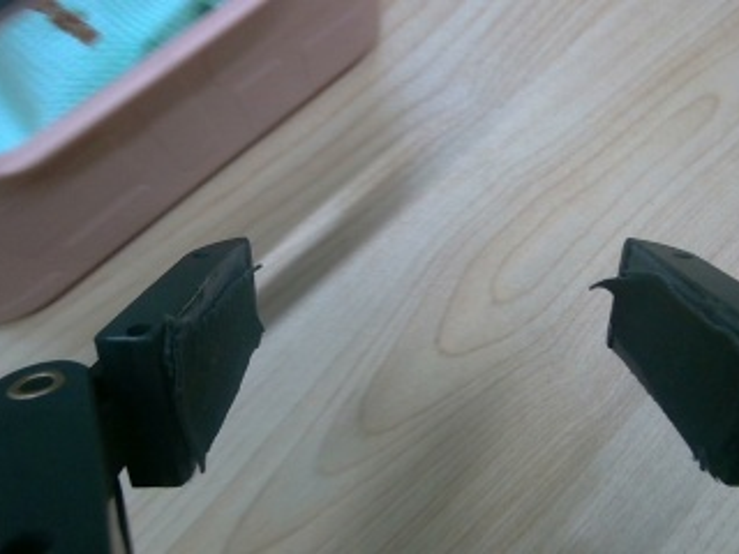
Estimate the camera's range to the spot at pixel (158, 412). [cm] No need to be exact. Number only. 7
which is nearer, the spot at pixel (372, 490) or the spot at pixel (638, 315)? spot at pixel (638, 315)
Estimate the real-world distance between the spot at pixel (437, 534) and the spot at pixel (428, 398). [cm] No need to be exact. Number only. 3
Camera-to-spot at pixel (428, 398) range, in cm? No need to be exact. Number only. 13
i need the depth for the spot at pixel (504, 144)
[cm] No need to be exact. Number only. 16
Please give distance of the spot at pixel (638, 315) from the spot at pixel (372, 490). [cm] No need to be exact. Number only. 8
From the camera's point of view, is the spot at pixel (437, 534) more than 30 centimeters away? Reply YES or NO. NO
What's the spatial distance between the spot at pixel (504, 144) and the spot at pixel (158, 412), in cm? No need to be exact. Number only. 13
